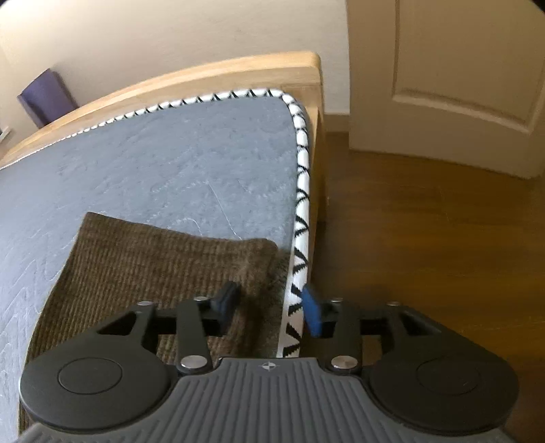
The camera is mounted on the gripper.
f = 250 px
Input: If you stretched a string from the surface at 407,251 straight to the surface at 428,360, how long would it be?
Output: 68.0 centimeters
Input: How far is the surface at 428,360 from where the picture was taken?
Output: 5.2 centimeters
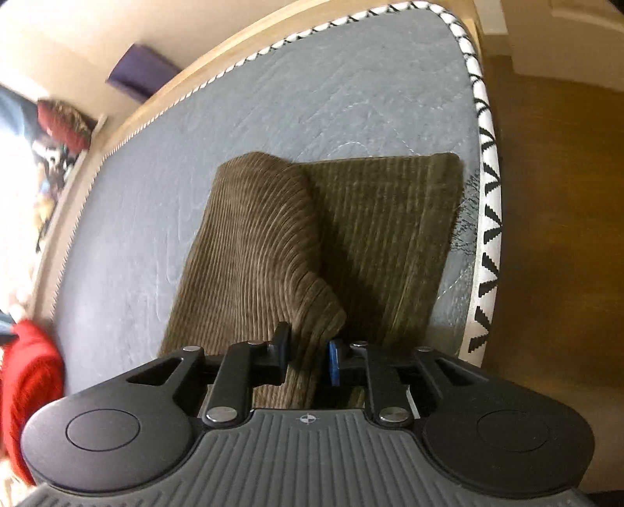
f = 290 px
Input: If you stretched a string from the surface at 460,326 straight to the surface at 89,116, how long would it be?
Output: 161.3 centimeters
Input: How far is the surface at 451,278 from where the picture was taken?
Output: 16.2 centimeters
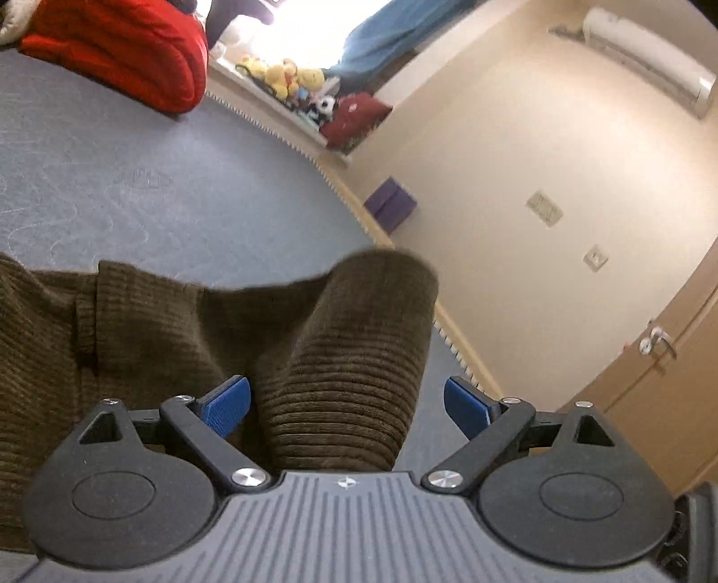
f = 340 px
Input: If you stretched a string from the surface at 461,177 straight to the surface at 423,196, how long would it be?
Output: 23.2 centimeters
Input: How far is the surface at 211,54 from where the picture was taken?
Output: 97.6 centimeters
